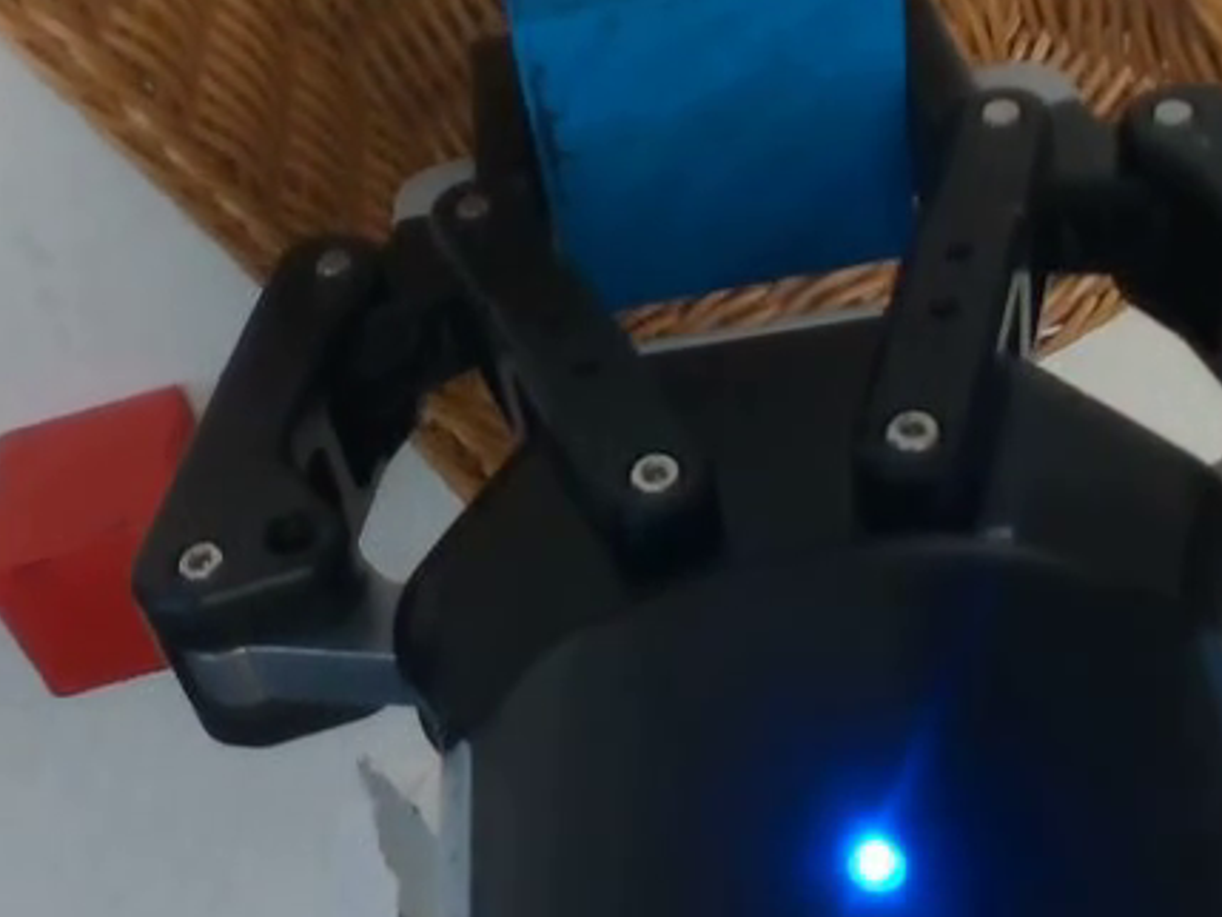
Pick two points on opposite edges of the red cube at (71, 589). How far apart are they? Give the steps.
Actual size ≈ 7.2 cm
Endpoints: (59, 693), (94, 408)
Size in the image = √((94 − 59)² + (693 − 408)²) = 287 px
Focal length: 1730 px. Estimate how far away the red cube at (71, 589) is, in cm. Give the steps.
Depth = focal length × actual size ÷ size in the image = 1730 × 7.2 ÷ 287 = 43.4 cm
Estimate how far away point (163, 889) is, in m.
0.579
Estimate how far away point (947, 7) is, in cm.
38.2
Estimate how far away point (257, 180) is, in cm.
33.6
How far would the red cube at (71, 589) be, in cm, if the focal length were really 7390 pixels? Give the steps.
Depth = focal length × actual size ÷ size in the image = 7390 × 7.2 ÷ 287 = 185.4 cm
